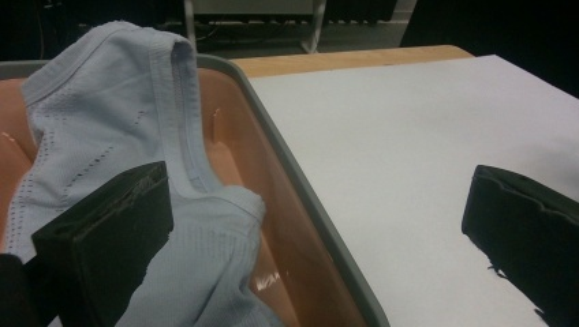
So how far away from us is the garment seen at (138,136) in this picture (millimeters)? roughly 217 millimeters
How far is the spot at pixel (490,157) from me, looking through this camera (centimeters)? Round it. roughly 35 centimeters
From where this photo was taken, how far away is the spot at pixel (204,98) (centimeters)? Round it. roughly 27 centimeters
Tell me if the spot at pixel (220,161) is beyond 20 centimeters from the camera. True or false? true
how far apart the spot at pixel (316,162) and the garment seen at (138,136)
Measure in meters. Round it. roughly 0.17 meters
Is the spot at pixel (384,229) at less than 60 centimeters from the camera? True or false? true
